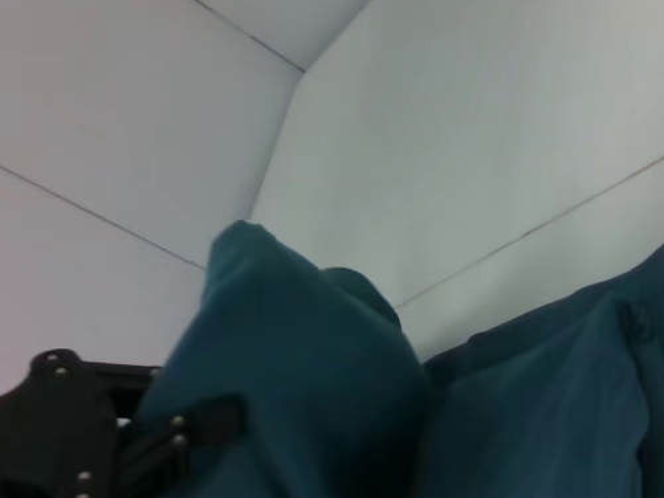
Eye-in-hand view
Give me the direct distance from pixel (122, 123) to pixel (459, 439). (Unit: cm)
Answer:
80.5 centimetres
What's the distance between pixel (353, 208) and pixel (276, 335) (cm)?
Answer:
42.5 centimetres
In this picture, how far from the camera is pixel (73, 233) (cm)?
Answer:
101.7 centimetres
